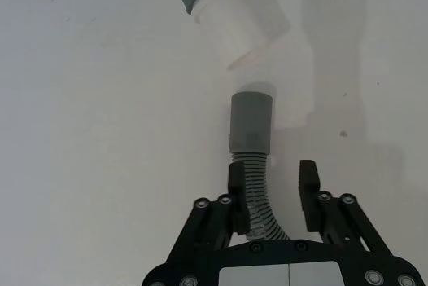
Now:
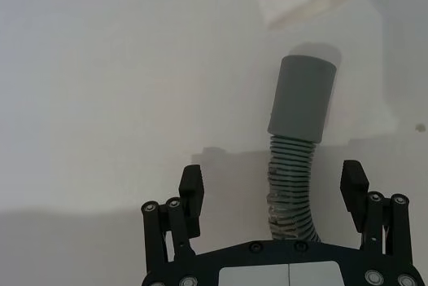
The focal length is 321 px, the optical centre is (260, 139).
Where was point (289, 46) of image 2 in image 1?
[235, 85]
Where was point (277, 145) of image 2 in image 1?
[236, 159]
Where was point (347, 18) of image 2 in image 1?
[276, 60]
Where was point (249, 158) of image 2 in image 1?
[215, 176]
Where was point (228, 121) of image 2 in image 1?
[195, 149]
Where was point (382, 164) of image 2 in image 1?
[319, 165]
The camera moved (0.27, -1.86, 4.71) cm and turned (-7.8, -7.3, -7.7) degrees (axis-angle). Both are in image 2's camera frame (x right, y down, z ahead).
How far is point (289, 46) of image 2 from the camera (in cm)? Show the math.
Same point in image 1: (235, 85)
Lens distortion: small
Without the rotation = (235, 85) rotated by (7.8, 7.3, 7.7) degrees = (286, 39)
Disparity in y = 39 - 46 = -7 px, too small to triangulate
Depth by eye ≈ 18.0 cm
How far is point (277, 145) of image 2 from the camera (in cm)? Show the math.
Same point in image 1: (236, 159)
Lens distortion: small
Without the rotation = (236, 159) rotated by (7.8, 7.3, 7.7) degrees = (277, 115)
Disparity in y = 115 - 145 = -30 px
Pixels from centre = 115 - 139 = -24 px
Depth = (focal length · move down - pixels from centre · move ahead) / disparity = (321 · (-1.86) - (-24) · 4.71) / (-30) = (-597.06 - (-113.04)) / (-30) = -484.02 / (-30) = 16.1 cm
